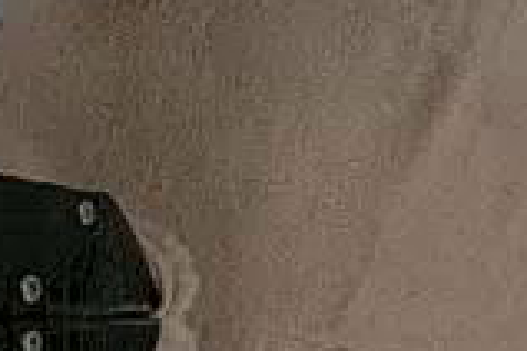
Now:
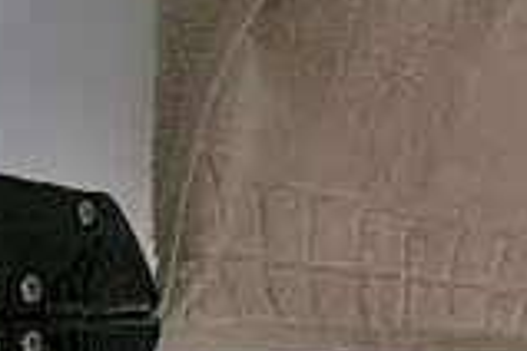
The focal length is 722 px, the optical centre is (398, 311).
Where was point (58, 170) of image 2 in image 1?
out of view
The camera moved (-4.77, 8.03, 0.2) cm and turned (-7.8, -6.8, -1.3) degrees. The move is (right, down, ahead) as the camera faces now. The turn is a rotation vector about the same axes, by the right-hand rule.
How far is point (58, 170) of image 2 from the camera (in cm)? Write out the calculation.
In image 1: out of view, so can't triangulate
Depth by eye ≈ 28.9 cm
